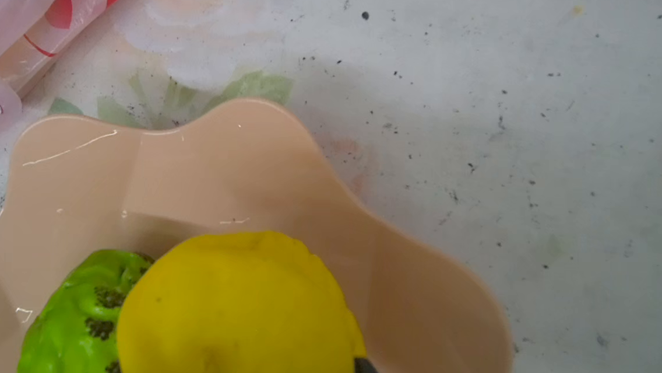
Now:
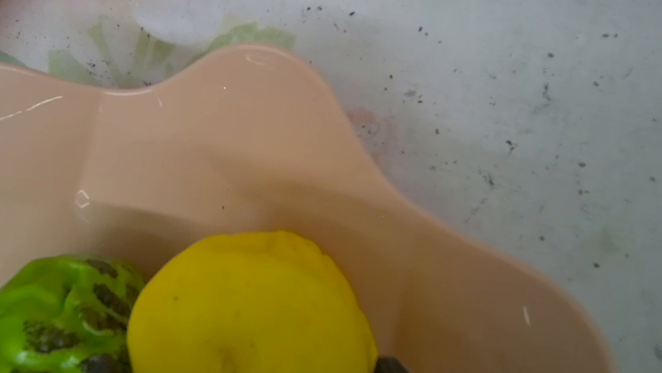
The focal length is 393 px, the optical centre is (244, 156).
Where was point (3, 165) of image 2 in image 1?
[69, 188]
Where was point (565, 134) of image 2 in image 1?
[517, 157]
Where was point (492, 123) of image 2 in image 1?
[456, 149]
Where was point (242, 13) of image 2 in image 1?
[250, 63]
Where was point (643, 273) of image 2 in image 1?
[585, 273]
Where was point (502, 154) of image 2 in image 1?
[465, 175]
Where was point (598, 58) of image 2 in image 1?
[544, 94]
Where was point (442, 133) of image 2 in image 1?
[414, 158]
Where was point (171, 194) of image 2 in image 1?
[193, 210]
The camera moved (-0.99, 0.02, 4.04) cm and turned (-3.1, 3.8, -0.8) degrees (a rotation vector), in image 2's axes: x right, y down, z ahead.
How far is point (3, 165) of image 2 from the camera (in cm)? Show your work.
Same point in image 1: (69, 188)
Lens distortion: small
With the camera's turn undone = (69, 188) rotated by (3.1, -3.8, 0.8) degrees = (37, 165)
Shift in x = 37 - 3 = 34 px
Pixels from centre = 37 - 244 = -207 px
Depth = (focal length * move right - pixels from centre * move ahead) / shift = (393 * (-0.99) - (-207) * 4.04) / 34 = (-389.07 - (-836.28)) / 34 = 447.21 / 34 = 13.2 cm
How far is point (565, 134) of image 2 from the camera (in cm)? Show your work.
Same point in image 1: (517, 157)
Lens distortion: small
With the camera's turn undone = (517, 157) rotated by (3.1, -3.8, 0.8) degrees = (480, 140)
Shift in x = 480 - 565 = -85 px
Pixels from centre = 480 - 244 = 236 px
Depth = (focal length * move right - pixels from centre * move ahead) / shift = (393 * (-0.99) - 236 * 4.04) / (-85) = (-389.07 - 953.44) / (-85) = -1342.51 / (-85) = 15.8 cm
